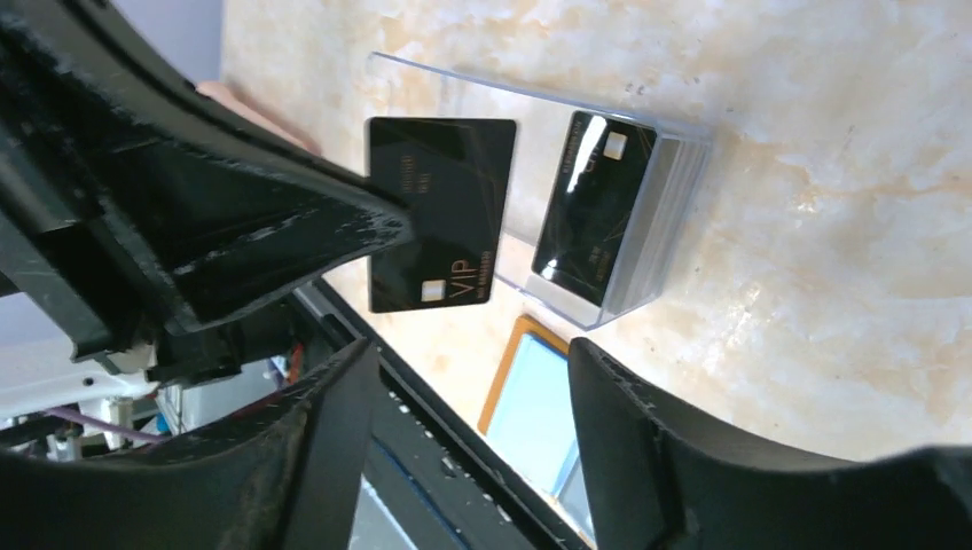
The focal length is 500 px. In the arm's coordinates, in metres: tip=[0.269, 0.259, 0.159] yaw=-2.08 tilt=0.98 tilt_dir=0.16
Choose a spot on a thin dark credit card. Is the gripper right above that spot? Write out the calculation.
Thin dark credit card: at (440, 159)
Going straight down, the gripper lands at: (670, 284)
Offset right in the picture: about -0.037 m
Offset up in the picture: about 0.057 m
Picture right, in the arm's axes = (cos(yaw), sin(yaw)) = (cos(-2.08), sin(-2.08)) = (-0.487, -0.873)
Picture up, in the arm's axes = (-sin(yaw), cos(yaw)) = (0.873, -0.487)
Move = offset right * picture right + offset up * picture up = -0.037 * (-0.487, -0.873) + 0.057 * (0.873, -0.487) = (0.068, 0.005) m
New position = tip + move = (0.269, 0.259) + (0.068, 0.005) = (0.337, 0.264) m
Distance to move = sqrt(0.068^2 + 0.005^2) = 0.068 m
Lined up (within 0.02 m)? 0.068 >= 0.02, so no
